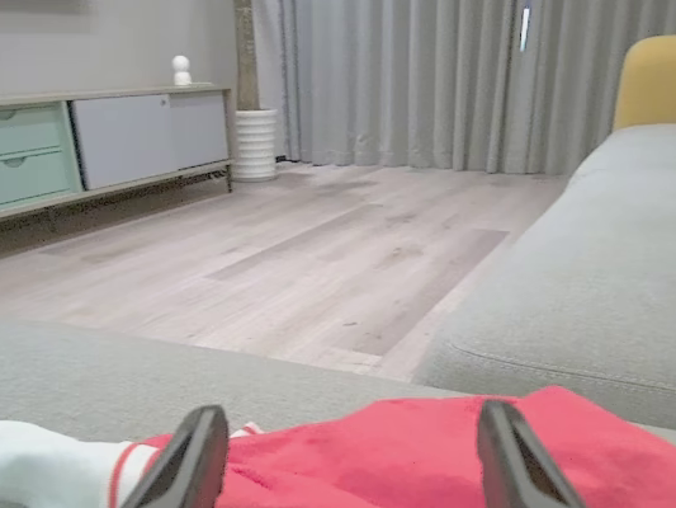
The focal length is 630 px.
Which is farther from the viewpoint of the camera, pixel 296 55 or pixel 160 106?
pixel 296 55

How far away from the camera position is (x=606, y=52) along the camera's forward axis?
3.307 meters

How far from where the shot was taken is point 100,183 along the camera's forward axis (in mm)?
2437

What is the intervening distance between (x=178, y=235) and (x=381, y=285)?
0.969 meters

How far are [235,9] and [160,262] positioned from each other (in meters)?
1.760

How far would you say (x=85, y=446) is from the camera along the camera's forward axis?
0.253 meters

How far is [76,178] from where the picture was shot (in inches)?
92.85

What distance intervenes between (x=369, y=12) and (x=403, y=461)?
3.824m

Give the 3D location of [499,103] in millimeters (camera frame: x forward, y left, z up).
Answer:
(3587, -872, 796)

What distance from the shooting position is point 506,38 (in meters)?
3.508

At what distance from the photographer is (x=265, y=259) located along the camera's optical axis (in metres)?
2.056

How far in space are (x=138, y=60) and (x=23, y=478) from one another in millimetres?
3050

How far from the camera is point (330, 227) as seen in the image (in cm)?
244.8

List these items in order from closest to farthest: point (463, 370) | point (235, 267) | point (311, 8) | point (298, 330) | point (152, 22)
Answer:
1. point (463, 370)
2. point (298, 330)
3. point (235, 267)
4. point (152, 22)
5. point (311, 8)

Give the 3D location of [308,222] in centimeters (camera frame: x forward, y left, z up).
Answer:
(254.1, 11.5, 11.5)

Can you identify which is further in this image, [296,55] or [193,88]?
[296,55]

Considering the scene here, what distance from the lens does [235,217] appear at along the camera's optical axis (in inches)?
104.76

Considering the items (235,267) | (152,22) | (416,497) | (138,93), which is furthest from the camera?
(152,22)

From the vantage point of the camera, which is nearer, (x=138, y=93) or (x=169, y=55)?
(x=138, y=93)

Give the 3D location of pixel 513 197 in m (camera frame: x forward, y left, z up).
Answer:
(2.938, -0.796, 0.248)

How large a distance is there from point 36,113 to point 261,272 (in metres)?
0.965

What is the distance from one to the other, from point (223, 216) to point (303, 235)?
1.707 feet

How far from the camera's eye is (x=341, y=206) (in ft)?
9.234
